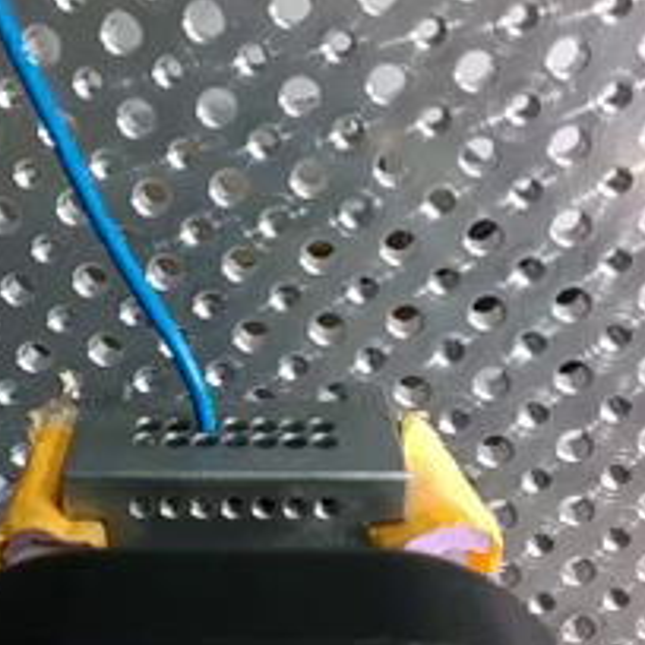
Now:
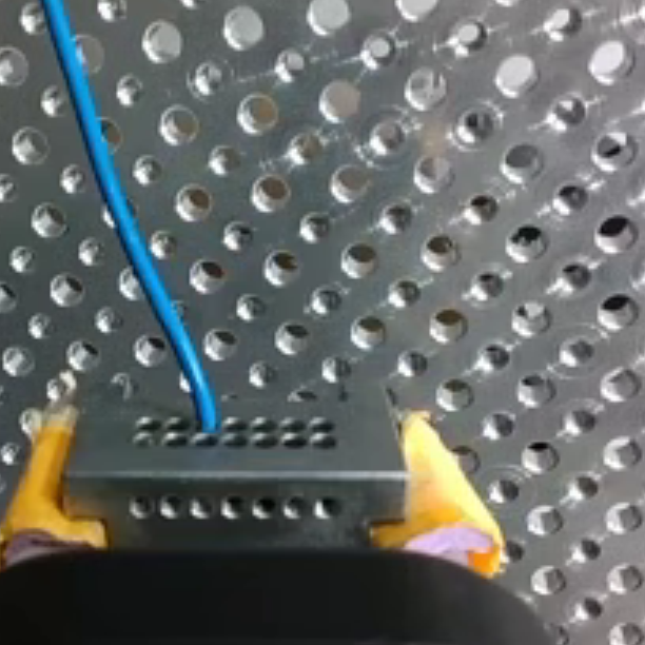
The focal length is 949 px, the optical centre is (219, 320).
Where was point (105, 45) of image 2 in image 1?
[62, 36]
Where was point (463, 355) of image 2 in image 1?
[420, 350]
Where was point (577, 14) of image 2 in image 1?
[533, 10]
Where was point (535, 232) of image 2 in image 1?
[492, 226]
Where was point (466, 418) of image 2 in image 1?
hidden
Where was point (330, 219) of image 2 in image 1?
[289, 215]
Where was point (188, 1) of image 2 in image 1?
out of view
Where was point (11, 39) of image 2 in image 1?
out of view
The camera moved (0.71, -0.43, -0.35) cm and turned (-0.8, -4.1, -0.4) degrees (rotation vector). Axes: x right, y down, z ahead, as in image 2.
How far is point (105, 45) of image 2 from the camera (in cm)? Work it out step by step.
In image 1: (62, 36)
Lens distortion: small
Without the rotation = (62, 36) rotated by (0.8, 4.1, 0.4) degrees = (133, 23)
Parallax in x = 133 - 105 = 28 px
Pixels from centre = 133 - 219 = -86 px
Depth = (focal length * move right - pixels from centre * move ahead) / parallax = (949 * 0.71 - (-86) * (-0.35)) / 28 = (673.79 - 30.1) / 28 = 643.69 / 28 = 23.0 cm
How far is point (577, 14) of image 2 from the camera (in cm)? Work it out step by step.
In image 1: (533, 10)
Lens distortion: small
Without the rotation = (533, 10) rotated by (0.8, 4.1, 0.4) degrees = (614, -11)
Parallax in x = 614 - 577 = 37 px
Pixels from centre = 614 - 219 = 395 px
Depth = (focal length * move right - pixels from centre * move ahead) / parallax = (949 * 0.71 - 395 * (-0.35)) / 37 = (673.79 - (-138.25)) / 37 = 812.04 / 37 = 21.9 cm
